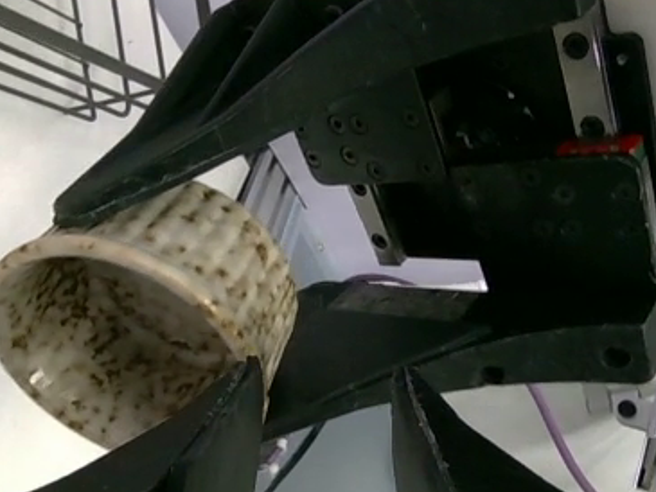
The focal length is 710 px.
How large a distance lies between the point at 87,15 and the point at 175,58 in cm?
13.1

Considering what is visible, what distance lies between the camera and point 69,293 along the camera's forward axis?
0.183m

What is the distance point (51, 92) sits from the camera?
49.0 centimetres

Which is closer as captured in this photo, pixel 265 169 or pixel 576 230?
pixel 576 230

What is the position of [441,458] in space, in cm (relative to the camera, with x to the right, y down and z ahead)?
(1.5, 2.8, 9.1)

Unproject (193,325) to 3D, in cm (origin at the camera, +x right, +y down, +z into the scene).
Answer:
(-3.5, 2.1, 18.6)

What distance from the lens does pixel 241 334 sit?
0.153 m

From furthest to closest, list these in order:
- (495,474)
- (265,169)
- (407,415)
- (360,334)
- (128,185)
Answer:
(265,169), (360,334), (128,185), (407,415), (495,474)

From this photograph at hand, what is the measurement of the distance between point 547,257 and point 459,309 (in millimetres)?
28

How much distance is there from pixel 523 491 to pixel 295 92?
10.0cm

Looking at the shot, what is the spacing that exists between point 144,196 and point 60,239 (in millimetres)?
20

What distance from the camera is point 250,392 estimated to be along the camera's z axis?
13.0 centimetres

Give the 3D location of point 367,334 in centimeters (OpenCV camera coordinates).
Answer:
(1.1, 2.6, 20.1)

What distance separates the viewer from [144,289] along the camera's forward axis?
0.186 meters

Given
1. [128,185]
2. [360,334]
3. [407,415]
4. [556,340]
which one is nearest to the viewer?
[407,415]

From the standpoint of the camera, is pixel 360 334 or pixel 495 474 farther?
pixel 360 334

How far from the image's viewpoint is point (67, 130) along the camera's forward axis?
495 millimetres

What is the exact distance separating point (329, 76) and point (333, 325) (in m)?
0.084

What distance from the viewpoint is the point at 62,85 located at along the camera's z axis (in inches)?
19.66

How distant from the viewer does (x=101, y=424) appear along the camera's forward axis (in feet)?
0.608

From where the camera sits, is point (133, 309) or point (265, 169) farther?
point (265, 169)

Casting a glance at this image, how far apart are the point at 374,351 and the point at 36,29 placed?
0.237 m

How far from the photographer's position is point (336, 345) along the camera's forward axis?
0.202 metres
